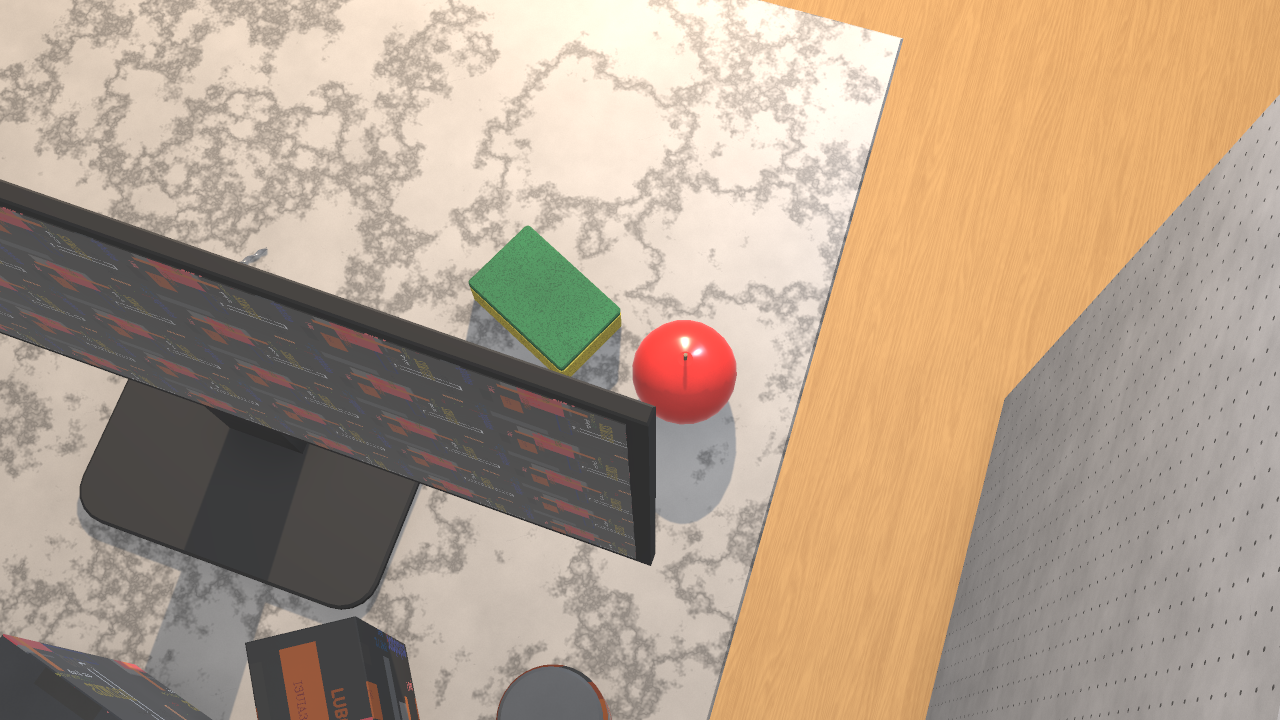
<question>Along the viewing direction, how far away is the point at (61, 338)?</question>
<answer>84.3 cm.</answer>
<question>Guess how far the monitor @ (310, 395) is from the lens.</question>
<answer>72.6 cm.</answer>
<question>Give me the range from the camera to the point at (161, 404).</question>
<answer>104.2 cm.</answer>
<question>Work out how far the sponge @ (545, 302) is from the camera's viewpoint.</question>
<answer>103.3 cm.</answer>
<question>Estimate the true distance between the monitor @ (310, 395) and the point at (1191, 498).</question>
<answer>59.7 cm.</answer>
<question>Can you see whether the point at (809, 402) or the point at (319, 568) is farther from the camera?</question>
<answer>The point at (809, 402).</answer>
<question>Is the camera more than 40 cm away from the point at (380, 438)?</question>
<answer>Yep.</answer>
